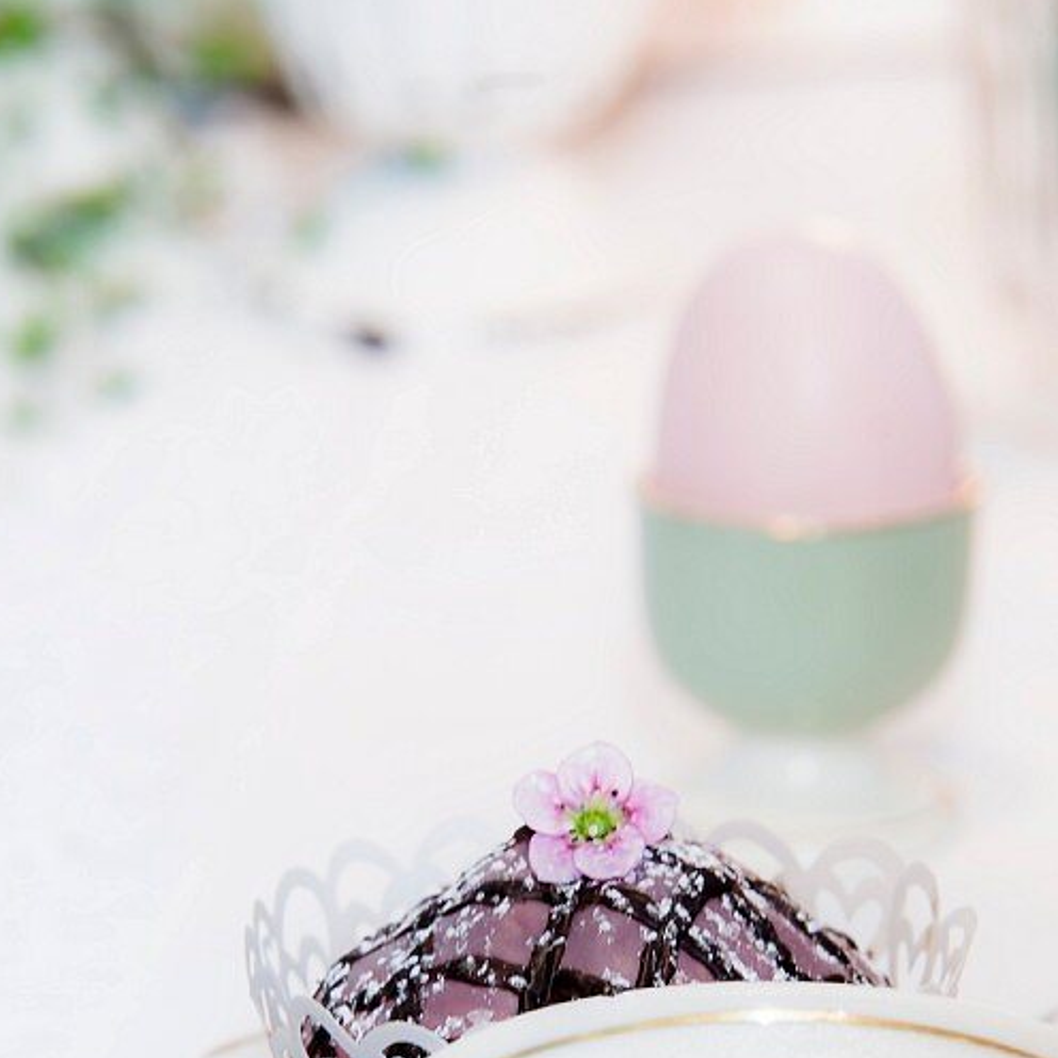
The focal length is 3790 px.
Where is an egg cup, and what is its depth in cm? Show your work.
Position in the image: (811, 651)
Edges: (756, 525), (896, 830)
Size in the image = √((896 − 756)² + (830 − 525)²) = 336 px
Actual size ≈ 5.5 cm
Depth = focal length × actual size ÷ size in the image = 3790 × 5.5 ÷ 336 = 62.0 cm
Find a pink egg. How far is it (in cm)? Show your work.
Position in the image: (805, 393)
Edges: (679, 318), (956, 487)
Size in the image = √((956 − 679)² + (487 − 318)²) = 324 px
Actual size ≈ 5.2 cm
Depth = focal length × actual size ÷ size in the image = 3790 × 5.2 ÷ 324 = 60.8 cm
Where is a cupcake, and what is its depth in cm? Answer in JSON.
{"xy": [536, 952], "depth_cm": 43.4}
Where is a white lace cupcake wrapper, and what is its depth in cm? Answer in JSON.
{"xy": [395, 1048], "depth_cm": 43.4}
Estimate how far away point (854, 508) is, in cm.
61.0
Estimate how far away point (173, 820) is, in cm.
63.3
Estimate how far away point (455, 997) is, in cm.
43.4
